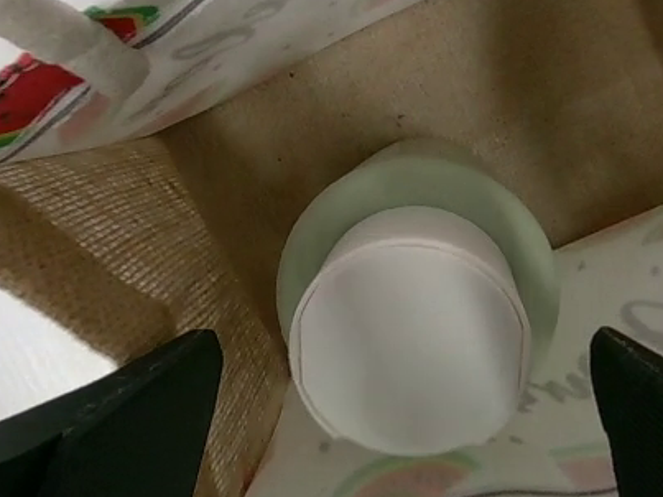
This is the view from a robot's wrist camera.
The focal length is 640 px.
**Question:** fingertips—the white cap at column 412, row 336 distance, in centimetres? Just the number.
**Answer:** 3.1

